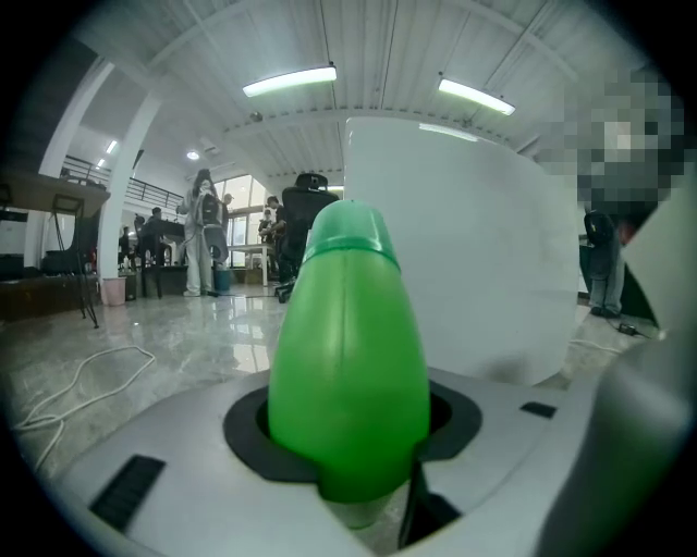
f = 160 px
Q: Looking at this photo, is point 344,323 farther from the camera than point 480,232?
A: no
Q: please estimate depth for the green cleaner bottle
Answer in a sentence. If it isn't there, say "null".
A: The green cleaner bottle is at a depth of 0.06 meters.
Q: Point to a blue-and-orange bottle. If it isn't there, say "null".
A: null
